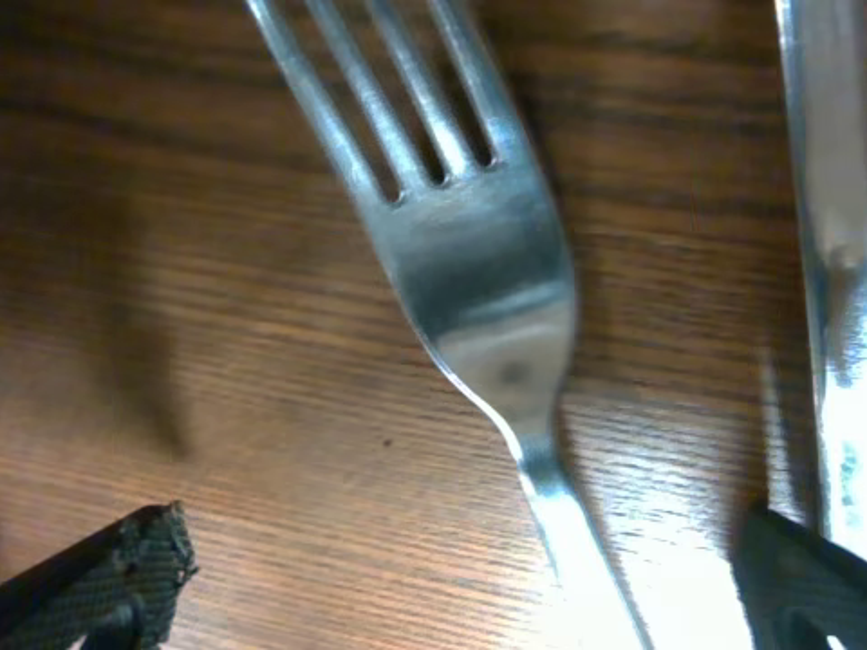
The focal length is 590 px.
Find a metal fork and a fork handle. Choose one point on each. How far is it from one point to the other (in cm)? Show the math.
Metal fork: at (468, 242), depth: about 8.7 cm
Fork handle: at (596, 596), depth: about 10.5 cm
Offset across the image: about 6.6 cm
Depth offset = 10.5 - 8.7 = 1.8 cm
Distance = sqrt(offset across the image^2 + depth offset^2) = sqrt(6.6^2 + 1.8^2) = 6.8 cm
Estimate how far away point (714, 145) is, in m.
0.078
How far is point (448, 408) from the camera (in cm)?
9.9
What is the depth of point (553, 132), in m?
0.081
